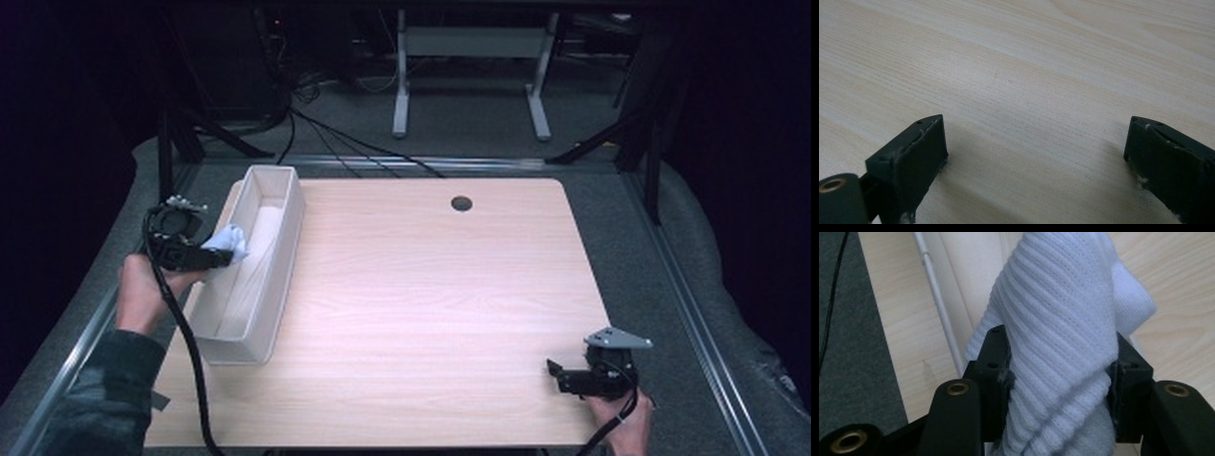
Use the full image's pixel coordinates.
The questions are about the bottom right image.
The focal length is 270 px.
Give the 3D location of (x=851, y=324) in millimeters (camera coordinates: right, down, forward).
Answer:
(-585, -71, 970)

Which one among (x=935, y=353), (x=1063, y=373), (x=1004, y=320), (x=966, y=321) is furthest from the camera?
(x=935, y=353)

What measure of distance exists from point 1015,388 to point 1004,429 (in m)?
0.01

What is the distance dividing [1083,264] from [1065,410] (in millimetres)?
46

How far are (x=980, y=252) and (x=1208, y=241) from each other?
24.9 centimetres

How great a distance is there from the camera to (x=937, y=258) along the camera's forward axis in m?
0.22

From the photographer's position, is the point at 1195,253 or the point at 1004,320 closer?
the point at 1004,320

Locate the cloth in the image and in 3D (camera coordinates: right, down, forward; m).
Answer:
[1063,303], at (0.015, -0.013, 0.083)

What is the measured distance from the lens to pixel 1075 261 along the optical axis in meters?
0.08

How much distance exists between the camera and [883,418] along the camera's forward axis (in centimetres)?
88.3

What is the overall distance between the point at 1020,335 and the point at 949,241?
9.33 inches

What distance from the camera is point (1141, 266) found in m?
0.28

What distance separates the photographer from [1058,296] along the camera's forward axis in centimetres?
8.4

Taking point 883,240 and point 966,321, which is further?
point 883,240

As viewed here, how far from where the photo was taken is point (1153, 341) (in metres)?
0.26

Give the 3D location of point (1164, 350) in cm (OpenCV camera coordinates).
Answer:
(14.5, 0.6, 25.6)

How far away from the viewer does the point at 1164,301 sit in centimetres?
26.8

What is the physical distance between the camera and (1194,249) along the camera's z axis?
0.28 m
